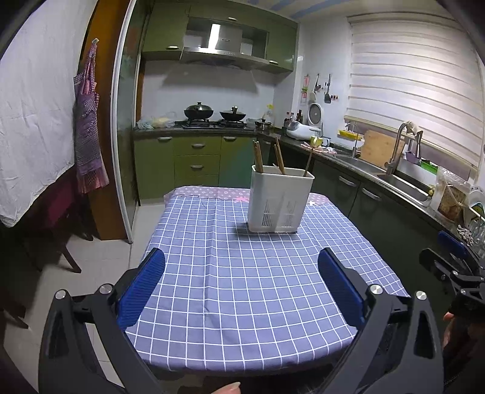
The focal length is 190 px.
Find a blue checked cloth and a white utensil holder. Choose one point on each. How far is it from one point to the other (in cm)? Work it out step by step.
Blue checked cloth: pixel (238, 300), depth ≈ 28.6 cm
White utensil holder: pixel (278, 197), depth ≈ 42.6 cm
Offset in the image plane ≈ 19.8 cm
Depth offset = 42.6 - 28.6 = 14.0 cm
Distance = sqrt(offset in the image plane^2 + depth offset^2) = sqrt(19.8^2 + 14.0^2) = 24.2 cm
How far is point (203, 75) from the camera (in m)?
1.877
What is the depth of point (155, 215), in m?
1.716
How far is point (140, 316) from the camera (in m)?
0.222
